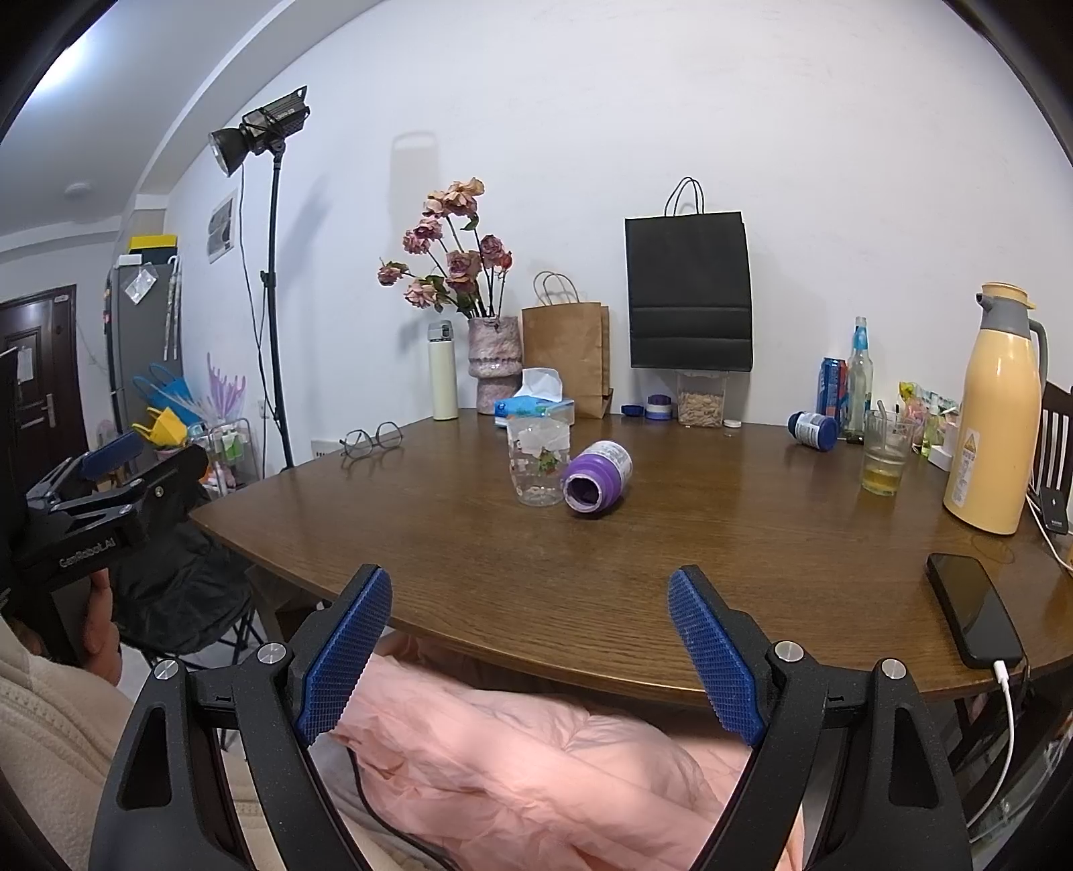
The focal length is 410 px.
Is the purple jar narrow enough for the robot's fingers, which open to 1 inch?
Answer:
no
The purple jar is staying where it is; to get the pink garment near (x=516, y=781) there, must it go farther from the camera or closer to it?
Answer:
farther
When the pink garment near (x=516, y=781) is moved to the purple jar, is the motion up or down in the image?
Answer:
up
